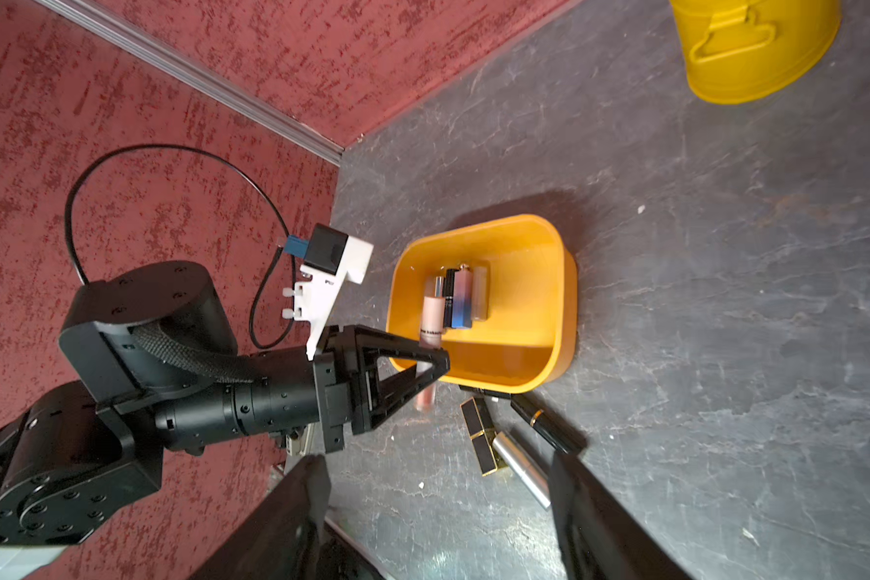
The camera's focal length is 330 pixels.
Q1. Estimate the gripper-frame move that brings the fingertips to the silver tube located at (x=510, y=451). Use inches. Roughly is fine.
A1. 3 right, then 8 down, then 7 forward

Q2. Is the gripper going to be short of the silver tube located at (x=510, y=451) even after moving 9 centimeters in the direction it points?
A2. yes

